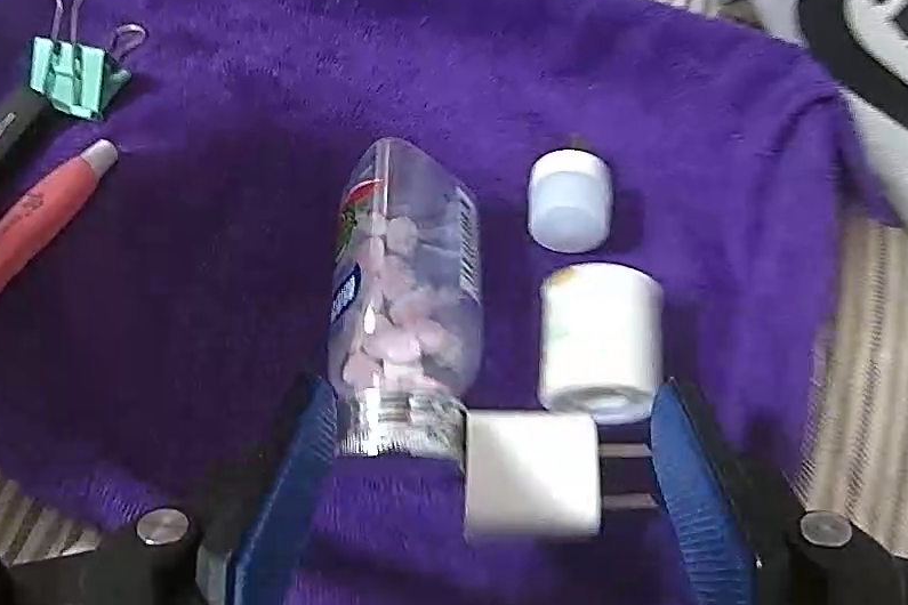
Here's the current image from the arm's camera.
Q1. Width of the white plug cube please.
A: 0.3cm
B: 1.4cm
C: 0.7cm
D: 2.9cm
A1. D

Q2. What is the direct line distance between the white cap seen at column 571, row 198 and the white jar seen at column 599, row 337?
A: 20.1cm
B: 2.2cm
C: 9.6cm
D: 4.6cm
A2. D

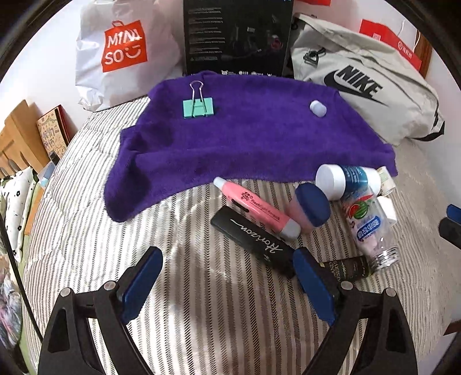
Q3. What is the direct line distance between the white-capped bottle seen at column 346, row 179 and the pink highlighter seen at column 256, row 212?
A: 5.1cm
B: 9.1cm
A3. B

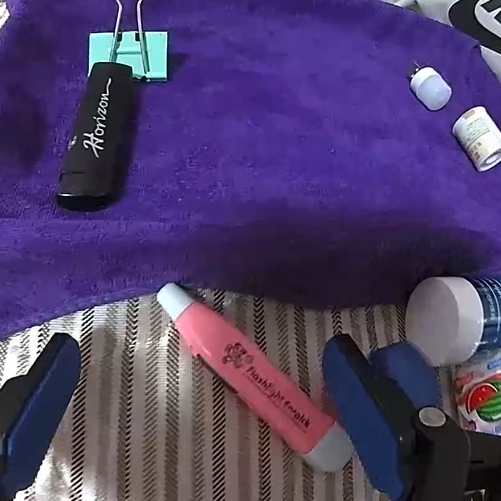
Q4. What is the direct line distance between the pink flashlight pen seen at column 252, row 374 and the blue-and-white bottle seen at column 483, row 317?
A: 9.0cm
B: 4.3cm
A4. A

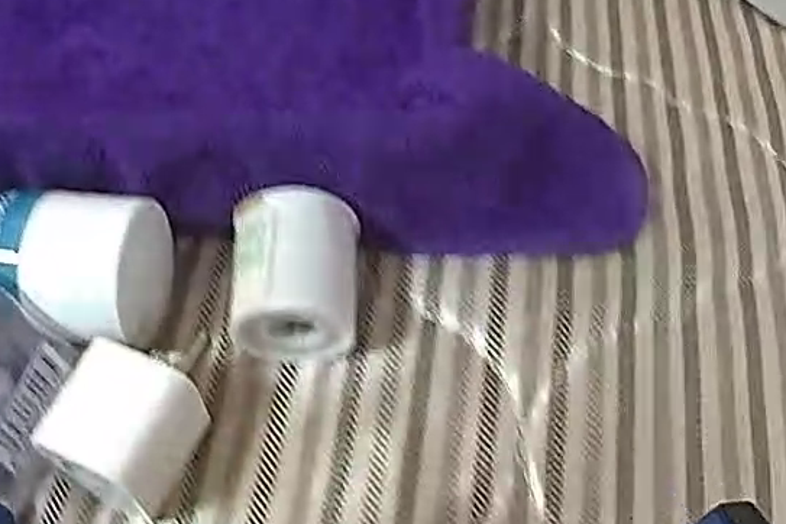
Q5. What is the direct line distance between the white cube seen at column 122, row 426 and the white roll seen at column 291, row 267?
A: 2.4cm
B: 5.0cm
C: 1.2cm
D: 10.5cm
A5. B

